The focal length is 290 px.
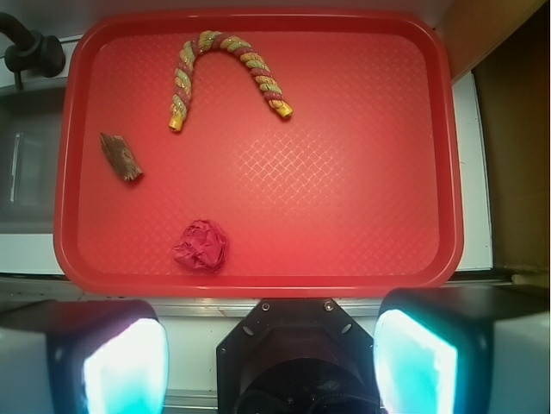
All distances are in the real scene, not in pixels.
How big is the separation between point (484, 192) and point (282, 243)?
22.8cm

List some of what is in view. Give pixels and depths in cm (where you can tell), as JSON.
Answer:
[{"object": "red-and-yellow twisted rope", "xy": [232, 43]}, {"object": "wood chip", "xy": [121, 157], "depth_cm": 28.6}, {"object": "red tray", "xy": [362, 216], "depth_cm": 29.0}]

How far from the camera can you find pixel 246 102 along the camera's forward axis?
30.3 centimetres

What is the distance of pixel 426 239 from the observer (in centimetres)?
28.7

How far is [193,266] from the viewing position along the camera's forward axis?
26.1 cm

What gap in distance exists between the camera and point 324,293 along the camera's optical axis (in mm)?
272

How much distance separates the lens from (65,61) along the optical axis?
1.035ft

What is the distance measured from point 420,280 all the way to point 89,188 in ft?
1.171

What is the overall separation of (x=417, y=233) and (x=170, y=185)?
261 mm

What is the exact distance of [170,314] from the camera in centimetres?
28.9

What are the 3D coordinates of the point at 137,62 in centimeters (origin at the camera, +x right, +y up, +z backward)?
(-14.0, 16.7, -31.0)

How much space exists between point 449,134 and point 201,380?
361 millimetres

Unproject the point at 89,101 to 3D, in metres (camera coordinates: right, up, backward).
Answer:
(-0.193, 0.123, -0.306)

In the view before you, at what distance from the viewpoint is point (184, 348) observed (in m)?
0.285

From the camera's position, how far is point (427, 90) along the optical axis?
30.2cm
